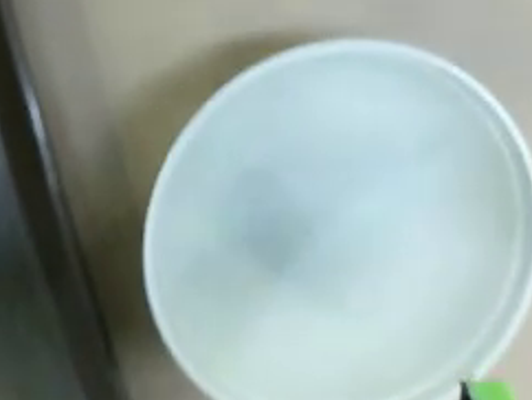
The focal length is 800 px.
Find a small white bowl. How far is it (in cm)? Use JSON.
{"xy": [346, 231], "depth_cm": 25.2}
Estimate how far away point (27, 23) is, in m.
0.244
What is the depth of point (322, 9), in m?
0.250
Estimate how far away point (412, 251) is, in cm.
24.8
